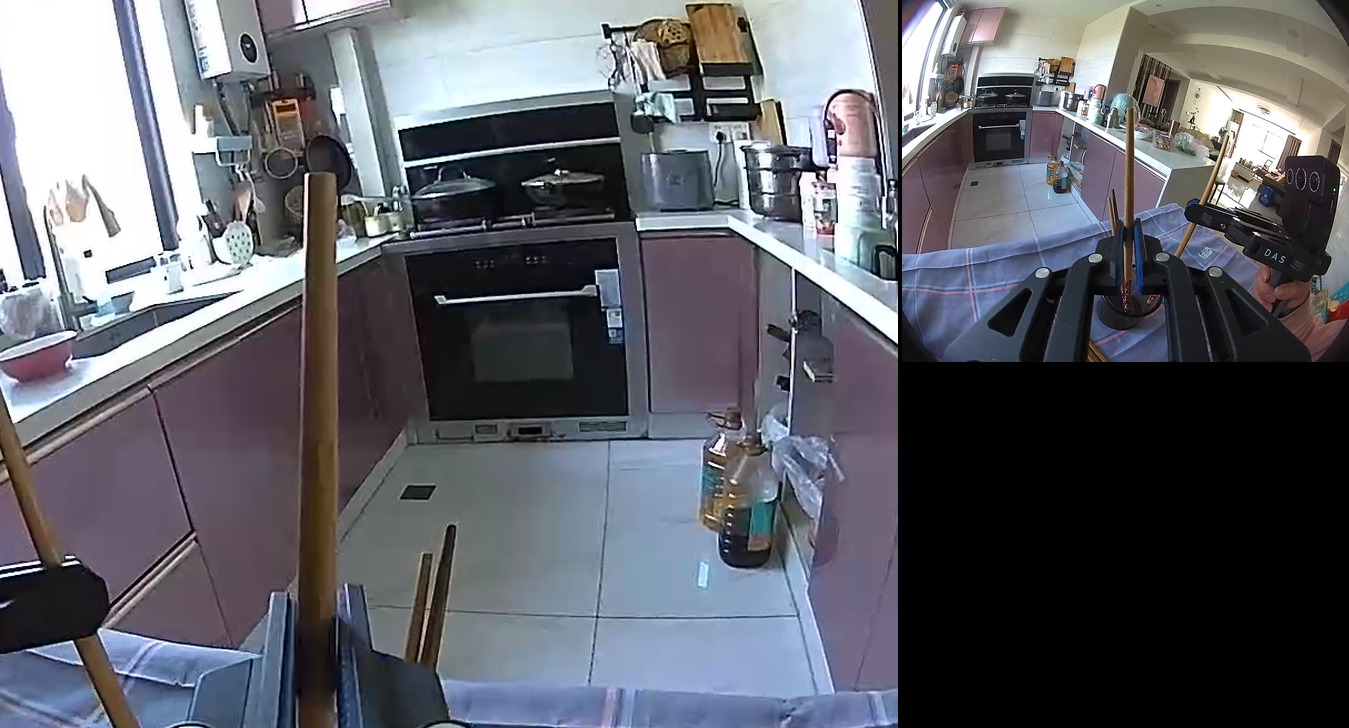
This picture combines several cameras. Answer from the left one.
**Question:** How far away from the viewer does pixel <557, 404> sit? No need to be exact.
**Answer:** Roughly 251 cm.

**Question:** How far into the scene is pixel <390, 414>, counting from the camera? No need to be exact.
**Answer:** Roughly 256 cm.

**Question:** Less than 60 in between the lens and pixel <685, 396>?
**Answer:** No.

